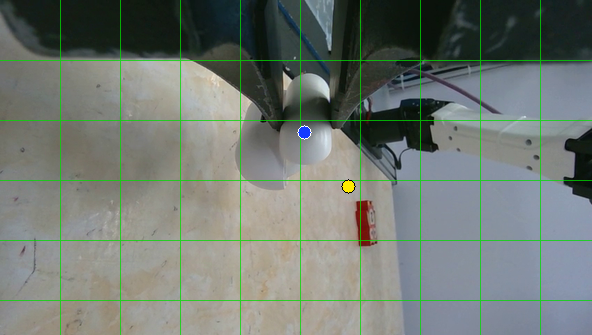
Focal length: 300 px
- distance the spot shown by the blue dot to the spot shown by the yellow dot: 34.3 centimeters
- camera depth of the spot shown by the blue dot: 12.8 centimeters
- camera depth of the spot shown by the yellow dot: 45.8 centimeters
